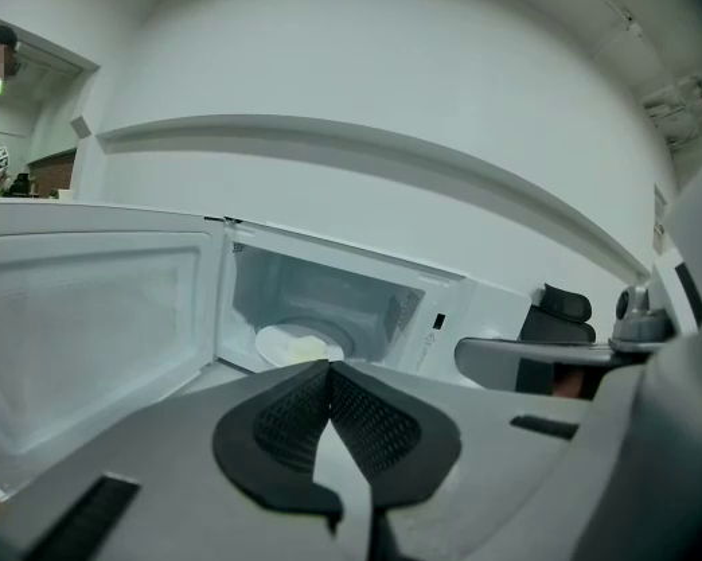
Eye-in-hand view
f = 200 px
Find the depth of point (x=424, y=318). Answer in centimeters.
26.9 cm
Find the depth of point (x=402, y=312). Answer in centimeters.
34.3 cm
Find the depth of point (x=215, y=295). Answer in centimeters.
26.3 cm
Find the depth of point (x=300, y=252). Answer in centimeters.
25.7 cm
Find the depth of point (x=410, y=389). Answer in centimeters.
8.1 cm
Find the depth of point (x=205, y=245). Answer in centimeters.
21.6 cm
